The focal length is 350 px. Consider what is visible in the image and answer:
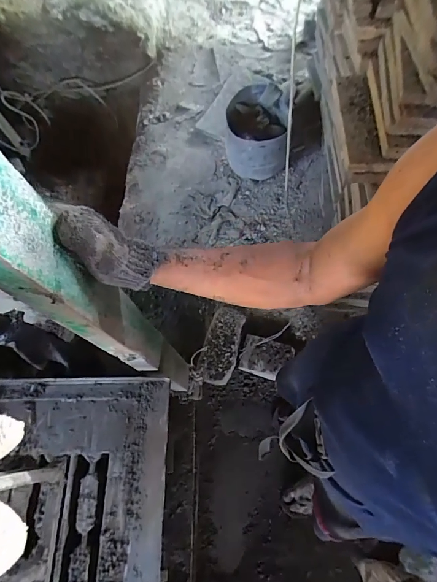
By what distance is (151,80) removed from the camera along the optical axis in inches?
73.07

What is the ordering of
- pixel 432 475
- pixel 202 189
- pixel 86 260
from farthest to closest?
pixel 202 189 → pixel 86 260 → pixel 432 475

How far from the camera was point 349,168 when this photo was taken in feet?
2.475

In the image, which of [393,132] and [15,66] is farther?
[15,66]

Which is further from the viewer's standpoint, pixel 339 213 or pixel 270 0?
pixel 270 0

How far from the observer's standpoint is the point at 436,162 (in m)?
0.252

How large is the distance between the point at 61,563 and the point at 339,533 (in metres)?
0.504

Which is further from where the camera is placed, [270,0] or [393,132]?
[270,0]

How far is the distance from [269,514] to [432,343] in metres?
1.204

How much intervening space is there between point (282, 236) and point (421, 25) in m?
0.857

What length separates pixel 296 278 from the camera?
45.4 cm

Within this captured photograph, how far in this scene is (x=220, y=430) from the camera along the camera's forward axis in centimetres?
128.2

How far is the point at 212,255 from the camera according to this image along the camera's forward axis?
1.517 feet

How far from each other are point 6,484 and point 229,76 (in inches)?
74.11

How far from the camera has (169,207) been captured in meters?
1.549

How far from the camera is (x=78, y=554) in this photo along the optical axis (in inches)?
24.63

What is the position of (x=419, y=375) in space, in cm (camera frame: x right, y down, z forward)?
(14.5, 6.1, 24.5)

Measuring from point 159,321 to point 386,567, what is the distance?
1112 millimetres

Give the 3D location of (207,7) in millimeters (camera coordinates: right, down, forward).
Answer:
(-57, -1493, 1845)

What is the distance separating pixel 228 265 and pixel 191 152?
52.31 inches

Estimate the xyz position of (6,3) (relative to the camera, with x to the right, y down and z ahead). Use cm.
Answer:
(-99.4, -134.9, 168.1)

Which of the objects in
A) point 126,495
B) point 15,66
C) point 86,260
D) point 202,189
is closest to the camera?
point 86,260

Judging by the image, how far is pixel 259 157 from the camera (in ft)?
4.501
